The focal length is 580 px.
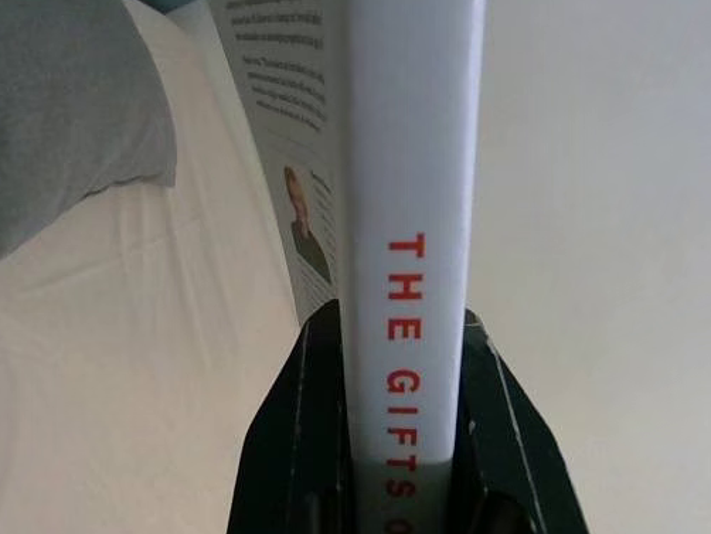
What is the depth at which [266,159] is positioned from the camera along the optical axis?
0.13 m

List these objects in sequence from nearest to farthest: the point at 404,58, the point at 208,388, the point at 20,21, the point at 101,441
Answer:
the point at 404,58
the point at 20,21
the point at 101,441
the point at 208,388

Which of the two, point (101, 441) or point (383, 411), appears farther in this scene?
point (101, 441)

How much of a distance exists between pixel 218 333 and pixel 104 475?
32.4 centimetres

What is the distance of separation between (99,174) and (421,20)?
0.53m

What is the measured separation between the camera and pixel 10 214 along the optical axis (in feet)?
1.39

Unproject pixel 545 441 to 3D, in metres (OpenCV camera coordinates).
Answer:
(0.022, 0.020, 0.069)

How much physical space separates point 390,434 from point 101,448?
53.9cm

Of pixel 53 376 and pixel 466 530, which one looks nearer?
pixel 466 530

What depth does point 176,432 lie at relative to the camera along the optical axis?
656mm

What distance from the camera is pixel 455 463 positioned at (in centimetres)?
7.1

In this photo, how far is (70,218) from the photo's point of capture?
578 mm

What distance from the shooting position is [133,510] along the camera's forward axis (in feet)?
1.79

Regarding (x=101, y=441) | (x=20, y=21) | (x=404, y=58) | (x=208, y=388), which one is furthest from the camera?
(x=208, y=388)

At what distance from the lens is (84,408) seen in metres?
0.52

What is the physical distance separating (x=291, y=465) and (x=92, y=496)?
0.52 m

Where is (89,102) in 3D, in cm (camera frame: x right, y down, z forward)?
(-24.2, -15.0, 52.2)

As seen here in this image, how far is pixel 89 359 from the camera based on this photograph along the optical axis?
54.8 centimetres

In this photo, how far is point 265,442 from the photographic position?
0.223 feet

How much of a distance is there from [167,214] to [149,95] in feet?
0.61

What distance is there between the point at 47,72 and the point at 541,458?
20.45 inches

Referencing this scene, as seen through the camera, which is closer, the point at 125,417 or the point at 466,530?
the point at 466,530

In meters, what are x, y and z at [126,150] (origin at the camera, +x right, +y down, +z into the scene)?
(-0.233, -0.118, 0.585)
